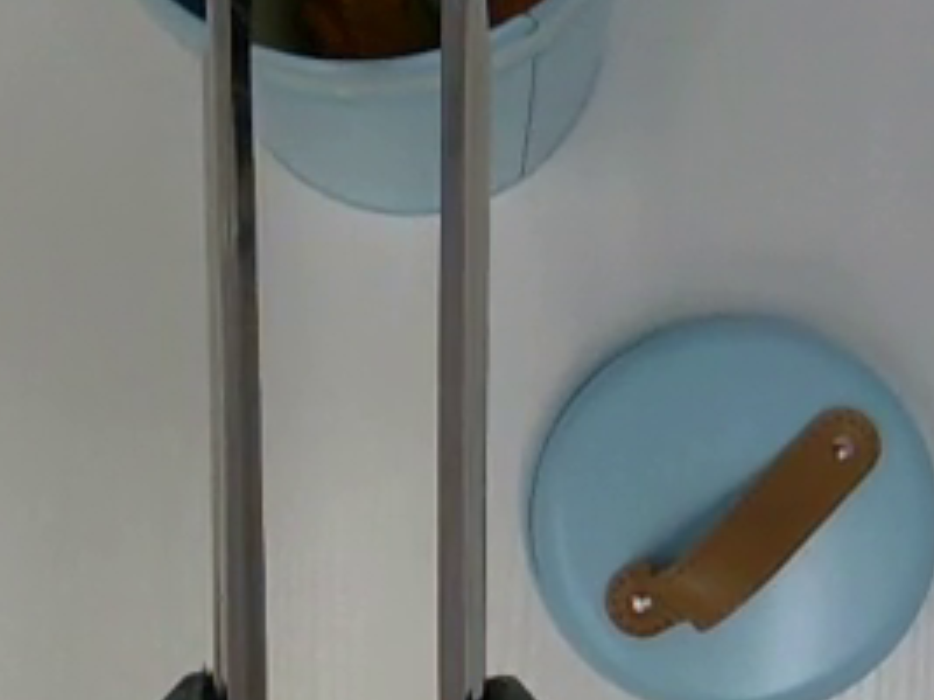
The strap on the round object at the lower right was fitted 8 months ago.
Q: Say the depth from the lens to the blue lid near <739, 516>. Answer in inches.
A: 13.7
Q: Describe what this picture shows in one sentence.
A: Two metallic gripper fingers extend over a pale surface with a light blue container at the top and a round blue lid with a brown strap handle at the lower right.
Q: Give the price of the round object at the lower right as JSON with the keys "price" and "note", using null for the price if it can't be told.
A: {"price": null, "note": "The price can't be told from the photo."}
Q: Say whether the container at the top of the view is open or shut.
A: The container is open.
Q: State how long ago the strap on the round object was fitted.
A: 8 months ago
